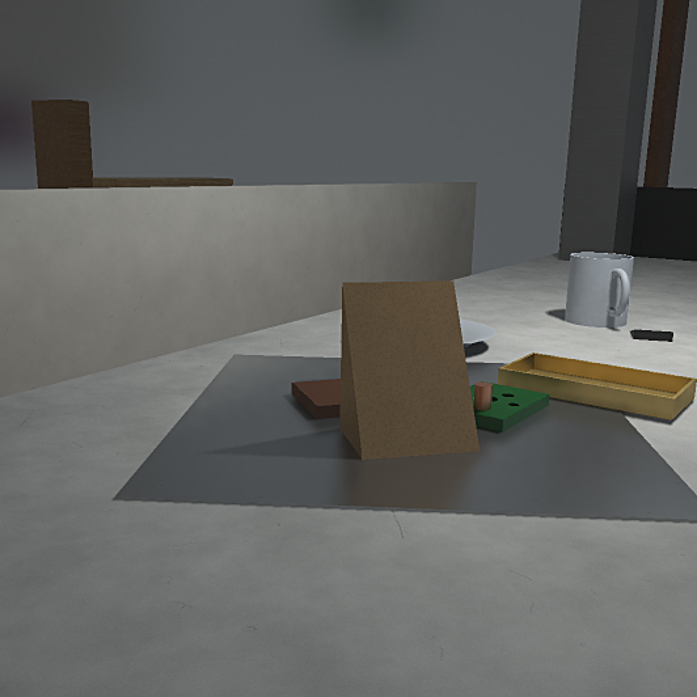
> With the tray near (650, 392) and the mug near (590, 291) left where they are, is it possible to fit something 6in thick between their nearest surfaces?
Yes.
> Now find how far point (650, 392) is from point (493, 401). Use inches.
7in.
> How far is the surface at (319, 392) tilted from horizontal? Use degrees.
0°.
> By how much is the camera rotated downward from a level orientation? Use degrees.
13°.
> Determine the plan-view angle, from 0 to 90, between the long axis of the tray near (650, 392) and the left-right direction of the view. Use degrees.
35°.
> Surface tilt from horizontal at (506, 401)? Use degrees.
2°.
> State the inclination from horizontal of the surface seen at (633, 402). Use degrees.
90°.
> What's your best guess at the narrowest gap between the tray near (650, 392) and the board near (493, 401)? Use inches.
1in.
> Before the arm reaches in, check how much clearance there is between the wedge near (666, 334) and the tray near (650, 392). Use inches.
9in.
